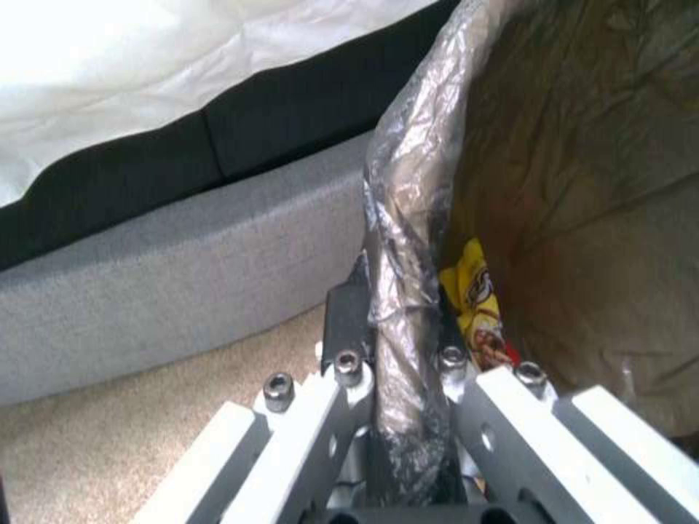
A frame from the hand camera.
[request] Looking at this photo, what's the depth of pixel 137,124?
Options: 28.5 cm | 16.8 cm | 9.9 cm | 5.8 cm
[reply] 28.5 cm
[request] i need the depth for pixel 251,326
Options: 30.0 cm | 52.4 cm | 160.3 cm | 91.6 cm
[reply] 52.4 cm
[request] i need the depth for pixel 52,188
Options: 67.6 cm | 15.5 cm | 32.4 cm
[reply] 32.4 cm
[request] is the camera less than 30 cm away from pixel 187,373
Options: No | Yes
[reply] No
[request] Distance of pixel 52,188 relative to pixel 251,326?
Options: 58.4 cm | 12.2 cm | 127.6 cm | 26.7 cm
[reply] 26.7 cm
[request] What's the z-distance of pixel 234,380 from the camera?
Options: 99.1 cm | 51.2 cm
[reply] 51.2 cm
